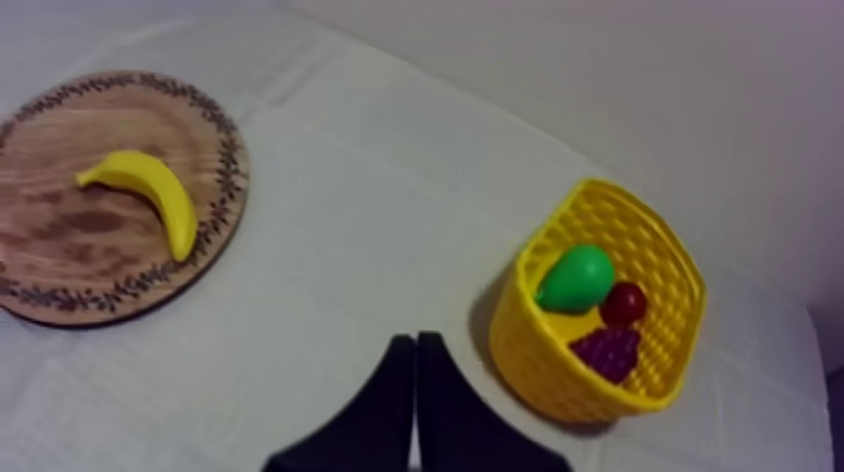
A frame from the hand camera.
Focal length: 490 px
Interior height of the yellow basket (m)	0.102
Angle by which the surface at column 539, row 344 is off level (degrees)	82
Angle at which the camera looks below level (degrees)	51
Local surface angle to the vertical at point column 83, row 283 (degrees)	81
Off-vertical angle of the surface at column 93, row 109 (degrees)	79
